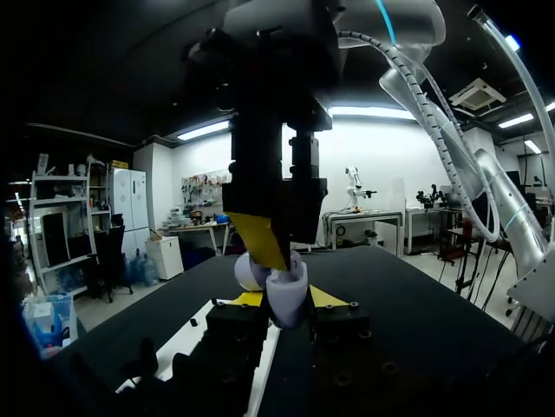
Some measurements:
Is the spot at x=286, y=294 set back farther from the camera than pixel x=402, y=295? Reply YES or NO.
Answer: NO
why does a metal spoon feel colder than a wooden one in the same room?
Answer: metal conducts heat away from your hand faster than wood does.
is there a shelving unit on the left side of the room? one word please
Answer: yes
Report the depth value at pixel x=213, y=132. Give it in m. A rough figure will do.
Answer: approximately 3.2 metres
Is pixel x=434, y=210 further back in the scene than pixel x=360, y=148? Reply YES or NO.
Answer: NO
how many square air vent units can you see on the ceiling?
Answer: just one
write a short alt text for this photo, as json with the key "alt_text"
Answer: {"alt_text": "wide-angle view from a black gripper over a dark table, with a pale purple object at its tips and a workshop behind"}
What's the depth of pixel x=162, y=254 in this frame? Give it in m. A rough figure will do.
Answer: approximately 2.1 metres
